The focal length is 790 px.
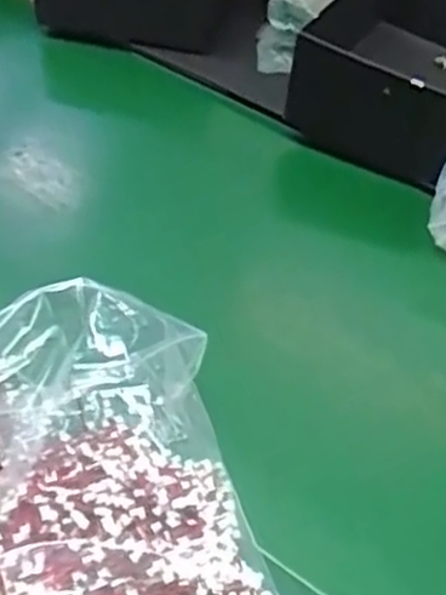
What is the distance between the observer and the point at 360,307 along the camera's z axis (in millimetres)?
724

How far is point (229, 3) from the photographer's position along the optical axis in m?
0.935

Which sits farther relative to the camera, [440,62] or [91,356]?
[440,62]

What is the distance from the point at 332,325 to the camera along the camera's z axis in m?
0.742

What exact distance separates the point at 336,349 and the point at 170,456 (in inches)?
13.58

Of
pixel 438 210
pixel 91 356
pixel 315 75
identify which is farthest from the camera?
pixel 315 75

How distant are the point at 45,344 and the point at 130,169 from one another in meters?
0.468

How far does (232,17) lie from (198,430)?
644mm

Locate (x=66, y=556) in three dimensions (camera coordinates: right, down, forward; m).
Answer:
(-0.073, 0.120, 0.362)

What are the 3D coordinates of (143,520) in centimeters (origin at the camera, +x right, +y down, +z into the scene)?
(-3.8, 10.8, 37.5)

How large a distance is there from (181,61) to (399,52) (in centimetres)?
24.0

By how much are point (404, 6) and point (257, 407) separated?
46.6 cm

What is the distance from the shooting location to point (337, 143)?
79.9cm

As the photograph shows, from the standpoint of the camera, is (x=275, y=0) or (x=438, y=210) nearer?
(x=438, y=210)

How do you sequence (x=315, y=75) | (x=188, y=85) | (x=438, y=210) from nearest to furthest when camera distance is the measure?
(x=438, y=210), (x=315, y=75), (x=188, y=85)

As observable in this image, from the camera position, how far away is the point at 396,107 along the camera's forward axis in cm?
76.4

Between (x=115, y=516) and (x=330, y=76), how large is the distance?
0.498 meters

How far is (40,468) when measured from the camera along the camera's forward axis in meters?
0.410

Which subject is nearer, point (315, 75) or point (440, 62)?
point (315, 75)

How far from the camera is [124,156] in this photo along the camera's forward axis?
87.9cm

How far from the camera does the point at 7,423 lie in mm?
417

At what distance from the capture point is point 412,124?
2.545ft

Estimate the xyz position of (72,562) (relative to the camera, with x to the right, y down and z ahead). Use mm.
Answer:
(-70, 123, 360)
